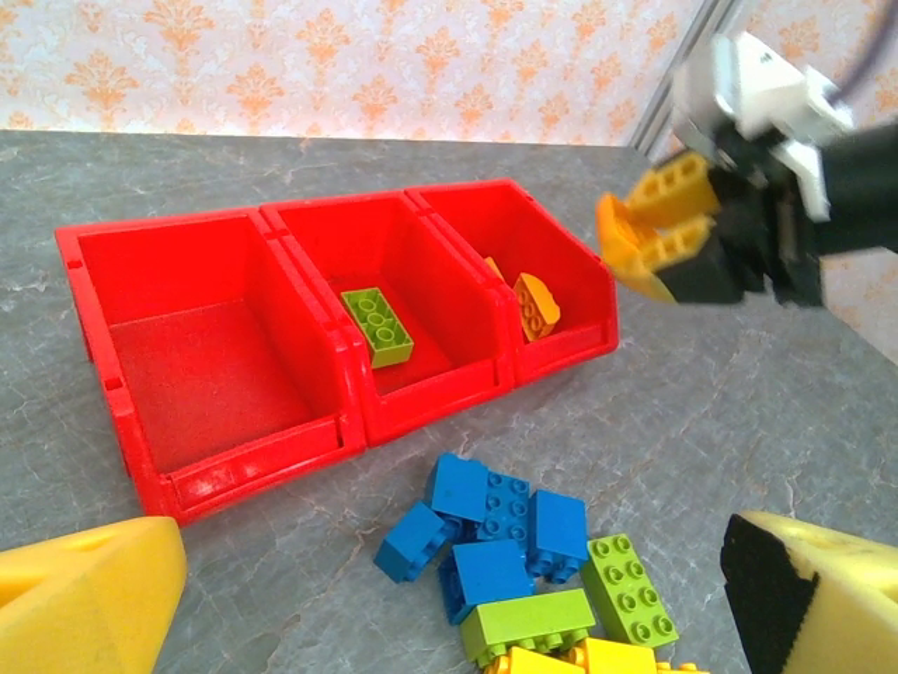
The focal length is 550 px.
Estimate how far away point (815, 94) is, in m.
0.22
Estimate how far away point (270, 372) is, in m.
0.38
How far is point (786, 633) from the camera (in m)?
0.08
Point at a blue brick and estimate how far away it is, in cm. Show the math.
Position in the image: (479, 572)
Edges: (443, 590), (523, 558)
Size in the image = √((523 - 443)² + (590 - 558)²) = 86 px
Physical size ≈ 4.8 cm
Distance from the camera = focal length × physical size / size in the image = 550 × 4.8 / 86 = 30.7 cm
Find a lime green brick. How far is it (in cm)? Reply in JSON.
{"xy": [390, 344], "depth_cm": 40.1}
